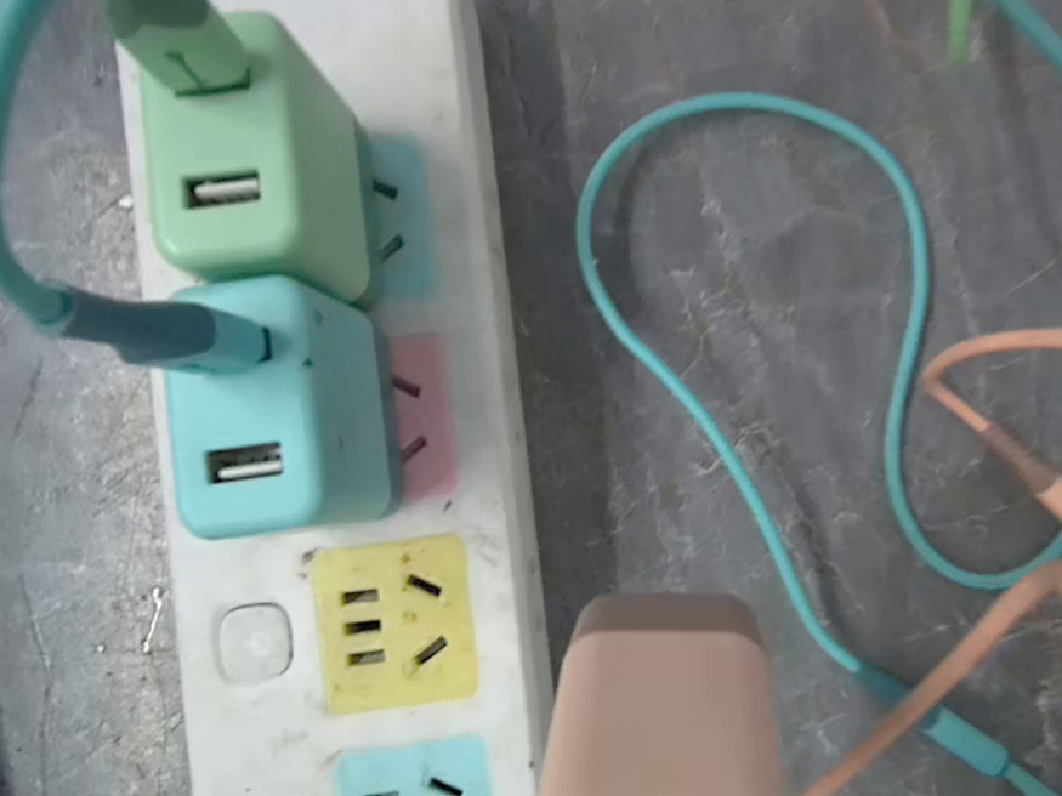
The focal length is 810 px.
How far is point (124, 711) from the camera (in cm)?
20.8
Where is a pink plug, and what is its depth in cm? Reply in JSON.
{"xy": [662, 760], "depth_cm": 8.2}
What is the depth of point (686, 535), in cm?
21.2
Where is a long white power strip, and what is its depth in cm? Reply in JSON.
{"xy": [256, 760], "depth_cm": 17.9}
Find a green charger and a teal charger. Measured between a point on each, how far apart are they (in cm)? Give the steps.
Green charger: pixel (250, 154), depth ≈ 13.5 cm
Teal charger: pixel (274, 413), depth ≈ 13.5 cm
Offset across the image ≈ 4.0 cm
Depth offset = 13.5 - 13.5 = 0.0 cm
Distance = √(offset across the image² + depth offset²) = √(4.0² + 0.0²) = 4.0 cm
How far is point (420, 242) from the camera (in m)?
0.182
